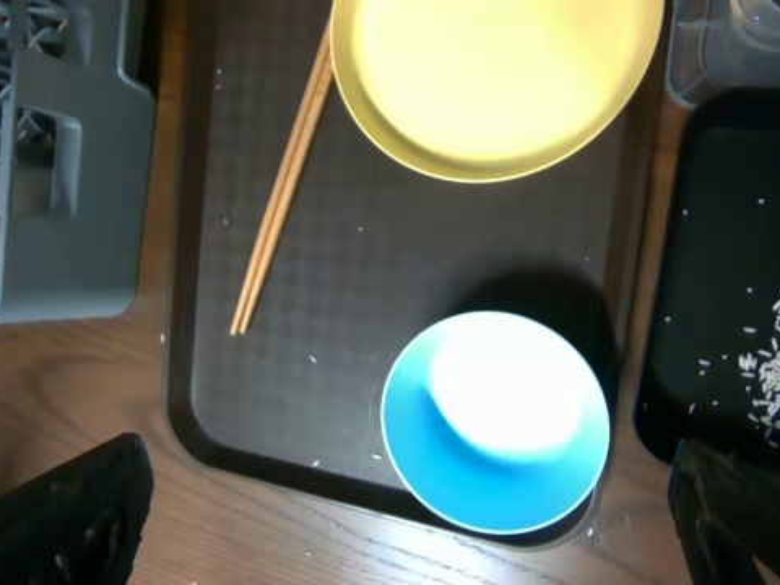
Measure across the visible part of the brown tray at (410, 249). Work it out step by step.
True size ≈ 30.5 cm
Edges: (178, 233), (627, 304)
Size in the image = √((627 - 178)² + (304 - 233)²) = 455 px
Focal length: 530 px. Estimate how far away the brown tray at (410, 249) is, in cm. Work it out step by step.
Distance from the camera = focal length · true size / size in the image = 530 · 30.5 / 455 = 35.5 cm
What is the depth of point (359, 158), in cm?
34.0
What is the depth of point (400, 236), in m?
0.335
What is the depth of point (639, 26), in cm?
28.0
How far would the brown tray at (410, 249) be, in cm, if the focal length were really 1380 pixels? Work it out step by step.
Distance from the camera = focal length · true size / size in the image = 1380 · 30.5 / 455 = 92.5 cm
